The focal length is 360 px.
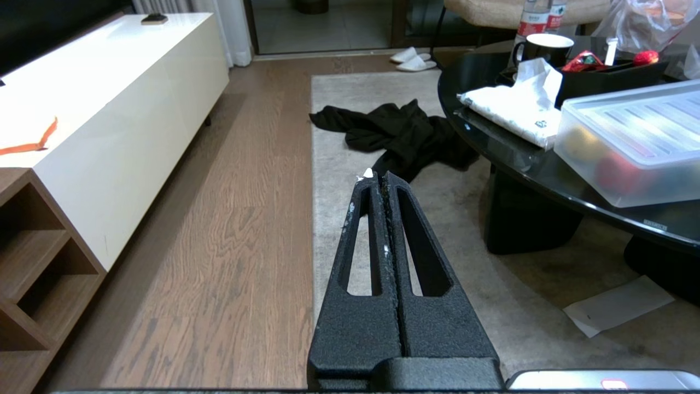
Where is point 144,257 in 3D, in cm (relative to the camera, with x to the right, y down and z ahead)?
(-56.6, 14.9, 98.2)

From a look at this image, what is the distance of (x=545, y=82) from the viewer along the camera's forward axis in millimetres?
626

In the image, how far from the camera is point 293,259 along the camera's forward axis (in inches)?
38.42

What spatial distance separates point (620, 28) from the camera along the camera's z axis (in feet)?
3.320

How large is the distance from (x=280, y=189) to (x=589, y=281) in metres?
0.933

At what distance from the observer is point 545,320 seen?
0.818 m

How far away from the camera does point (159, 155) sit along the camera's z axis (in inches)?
39.73

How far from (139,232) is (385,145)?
832mm

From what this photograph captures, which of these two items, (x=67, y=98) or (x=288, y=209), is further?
(x=288, y=209)

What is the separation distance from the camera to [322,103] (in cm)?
176.8

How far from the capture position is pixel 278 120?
5.255 feet

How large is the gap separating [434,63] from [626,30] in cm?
122.8

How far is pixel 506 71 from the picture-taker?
32.46 inches

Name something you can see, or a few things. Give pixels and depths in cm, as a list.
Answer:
- grey rug (333, 156): 136.6 cm
- black garment (393, 131): 134.8 cm

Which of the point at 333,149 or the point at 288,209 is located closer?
the point at 288,209

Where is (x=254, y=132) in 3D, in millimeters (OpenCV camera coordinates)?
(-400, -297, 1515)

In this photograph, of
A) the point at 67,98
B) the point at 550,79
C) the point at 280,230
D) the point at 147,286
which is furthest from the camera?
the point at 280,230

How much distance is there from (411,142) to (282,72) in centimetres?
112.3
